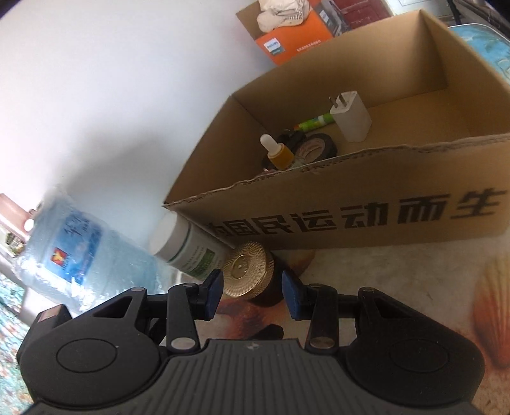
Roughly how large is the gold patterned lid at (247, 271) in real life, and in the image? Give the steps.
Real size ≈ 5.3 cm
Endpoints: (228, 295), (265, 250)
Size in the image = √((265 − 228)² + (295 − 250)²) = 58 px
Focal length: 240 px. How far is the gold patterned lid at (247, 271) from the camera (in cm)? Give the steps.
Distance = focal length × real size ÷ size in the image = 240 × 5.3 ÷ 58 = 21.9 cm
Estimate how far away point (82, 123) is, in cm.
60.7
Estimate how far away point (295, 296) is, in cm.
9.5
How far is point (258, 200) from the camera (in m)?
0.17
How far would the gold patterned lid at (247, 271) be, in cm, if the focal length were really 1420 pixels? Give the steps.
Distance = focal length × real size ÷ size in the image = 1420 × 5.3 ÷ 58 = 129.8 cm
